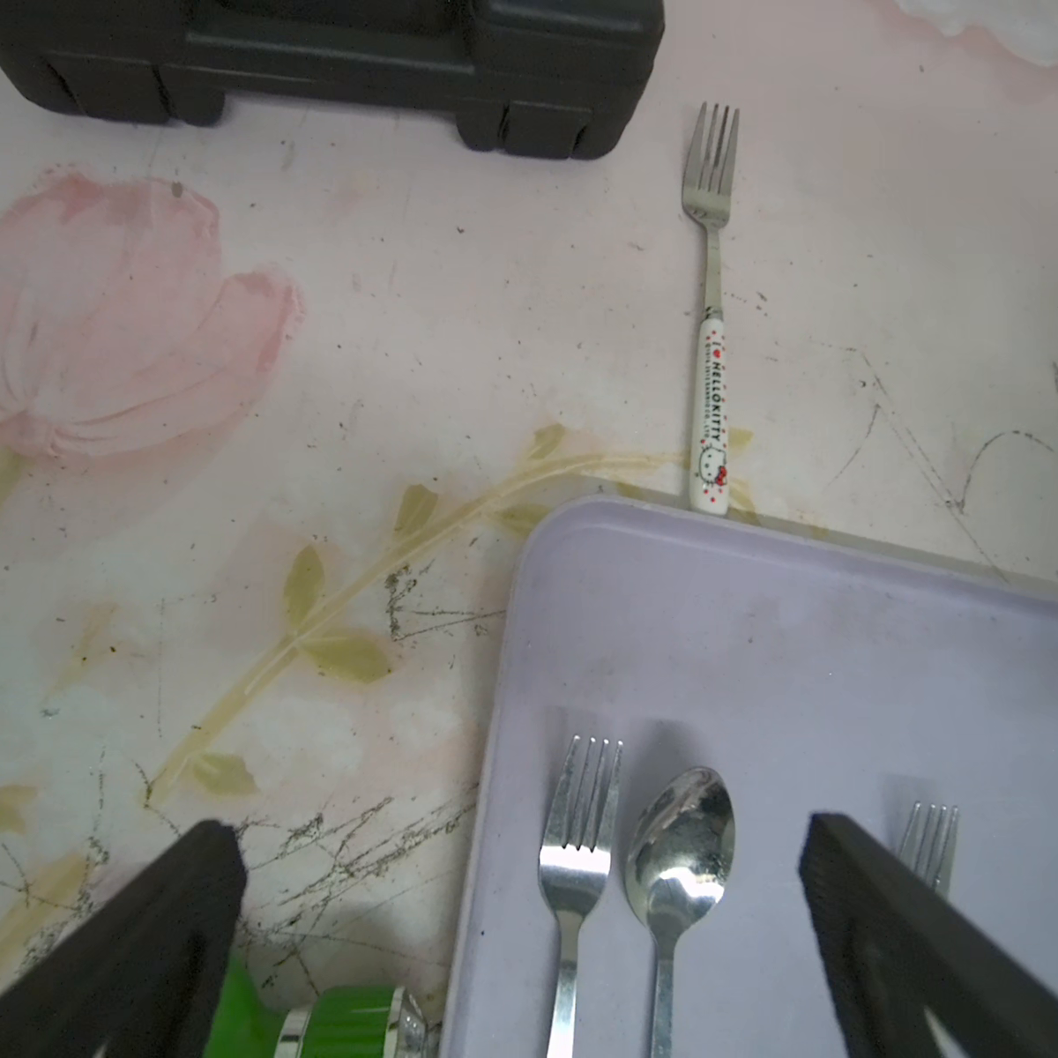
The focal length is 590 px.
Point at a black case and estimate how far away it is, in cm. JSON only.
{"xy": [535, 71], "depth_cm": 21.6}
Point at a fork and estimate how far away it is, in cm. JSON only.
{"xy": [705, 196], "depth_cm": 27.5}
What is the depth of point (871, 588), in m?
0.242
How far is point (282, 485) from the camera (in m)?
0.212
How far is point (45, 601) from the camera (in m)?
0.190
